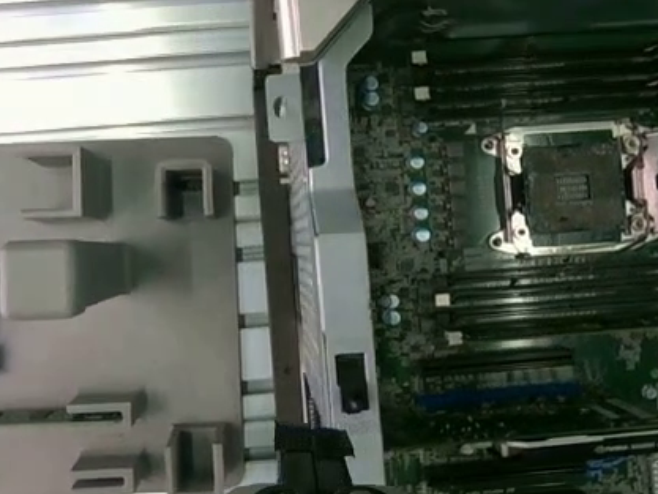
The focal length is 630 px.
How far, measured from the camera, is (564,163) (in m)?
0.37

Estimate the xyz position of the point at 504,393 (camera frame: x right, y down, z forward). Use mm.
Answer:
(99, 83, 369)

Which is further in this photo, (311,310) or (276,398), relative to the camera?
(276,398)

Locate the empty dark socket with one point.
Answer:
(562, 193)

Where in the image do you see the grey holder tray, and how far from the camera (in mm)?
[40, 357], 354 mm

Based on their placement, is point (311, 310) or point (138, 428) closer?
point (311, 310)

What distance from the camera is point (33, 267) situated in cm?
22.1

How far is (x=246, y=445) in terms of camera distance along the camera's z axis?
375 mm

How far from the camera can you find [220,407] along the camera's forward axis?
368mm

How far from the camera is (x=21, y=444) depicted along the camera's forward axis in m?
0.35

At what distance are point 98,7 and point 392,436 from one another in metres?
0.30

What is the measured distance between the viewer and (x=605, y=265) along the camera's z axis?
0.38 meters

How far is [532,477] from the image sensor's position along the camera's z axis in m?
0.37

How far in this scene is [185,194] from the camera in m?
0.35

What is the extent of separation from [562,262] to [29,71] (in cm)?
33.6

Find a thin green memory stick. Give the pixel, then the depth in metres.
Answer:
(5, 414), 0.347 metres

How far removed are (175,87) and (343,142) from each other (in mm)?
183

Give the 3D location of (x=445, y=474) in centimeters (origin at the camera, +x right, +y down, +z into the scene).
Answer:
(6.5, 12.9, 36.7)

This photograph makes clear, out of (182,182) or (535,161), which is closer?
(182,182)

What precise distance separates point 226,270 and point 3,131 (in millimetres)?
158
